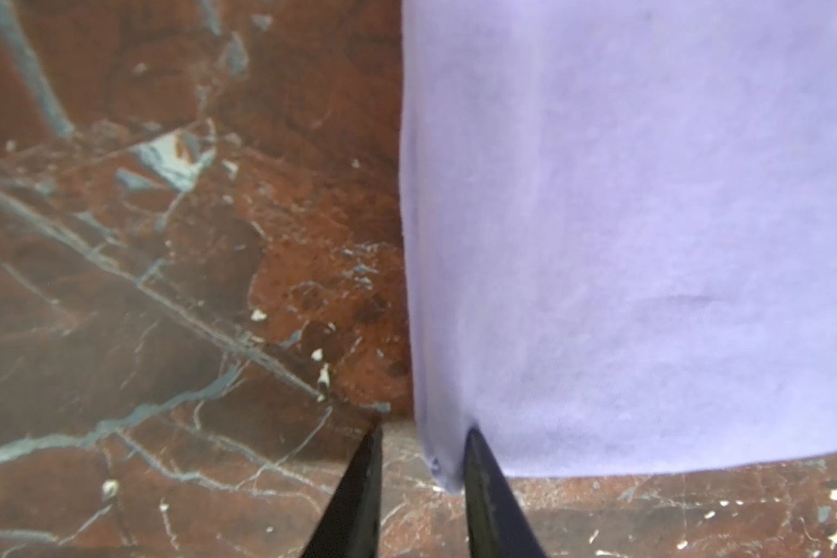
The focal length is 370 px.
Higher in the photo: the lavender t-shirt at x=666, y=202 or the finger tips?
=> the lavender t-shirt at x=666, y=202
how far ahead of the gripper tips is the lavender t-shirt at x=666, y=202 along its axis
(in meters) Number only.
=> 0.007
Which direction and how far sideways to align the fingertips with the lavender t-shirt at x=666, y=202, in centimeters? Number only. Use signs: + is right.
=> 4.9
